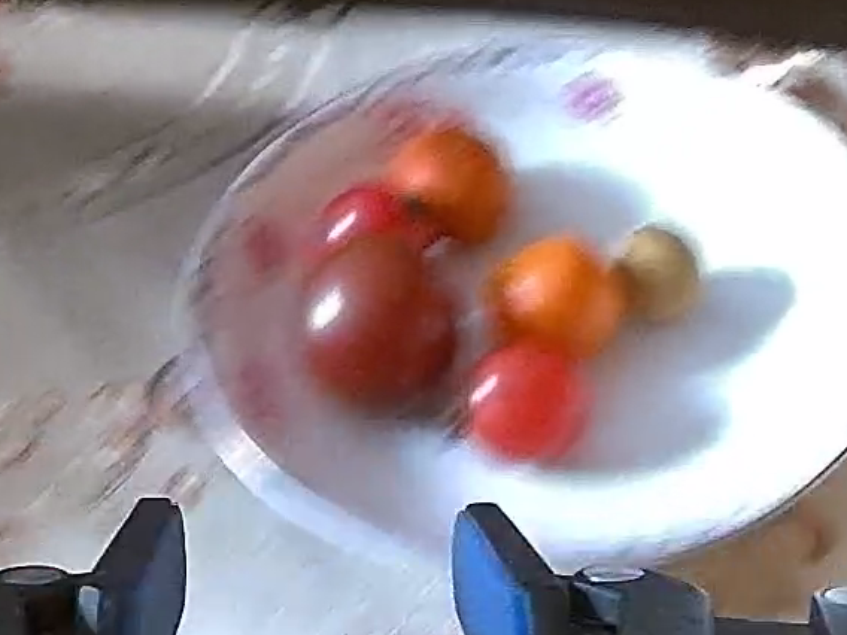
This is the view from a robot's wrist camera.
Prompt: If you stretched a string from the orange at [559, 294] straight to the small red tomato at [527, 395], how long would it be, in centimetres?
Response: 2.8 cm.

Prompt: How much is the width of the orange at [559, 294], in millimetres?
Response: 33 mm.

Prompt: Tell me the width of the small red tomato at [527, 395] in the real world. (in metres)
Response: 0.028 m.

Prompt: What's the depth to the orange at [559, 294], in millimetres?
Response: 259 mm.

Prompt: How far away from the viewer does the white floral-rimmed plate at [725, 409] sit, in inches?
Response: 10.1 in.

